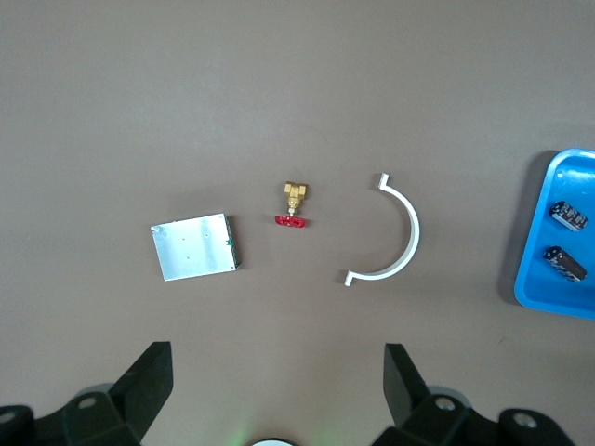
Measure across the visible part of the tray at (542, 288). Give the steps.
Real size ≈ 25.4 cm
Edges: (554, 157), (554, 312)
Size in pixels = 312 − 157 = 155 px
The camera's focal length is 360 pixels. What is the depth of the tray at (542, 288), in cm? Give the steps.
Distance = focal length × real size ÷ size in pixels = 360 × 25.4 ÷ 155 = 59.0 cm
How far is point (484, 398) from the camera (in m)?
0.66
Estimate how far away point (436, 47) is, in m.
0.56
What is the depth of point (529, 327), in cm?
62.8
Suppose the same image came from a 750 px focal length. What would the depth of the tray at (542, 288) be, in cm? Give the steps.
Distance = focal length × real size ÷ size in pixels = 750 × 25.4 ÷ 155 = 122.9 cm
